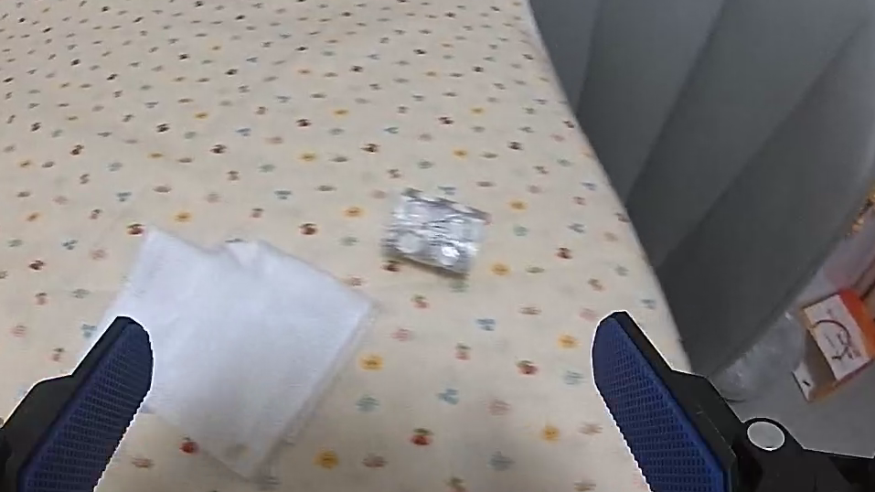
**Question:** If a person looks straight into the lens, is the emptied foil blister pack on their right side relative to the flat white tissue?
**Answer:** no

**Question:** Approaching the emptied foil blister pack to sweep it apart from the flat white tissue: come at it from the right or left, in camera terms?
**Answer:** left

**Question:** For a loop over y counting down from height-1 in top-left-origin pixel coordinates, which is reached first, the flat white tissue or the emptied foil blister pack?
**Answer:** the flat white tissue

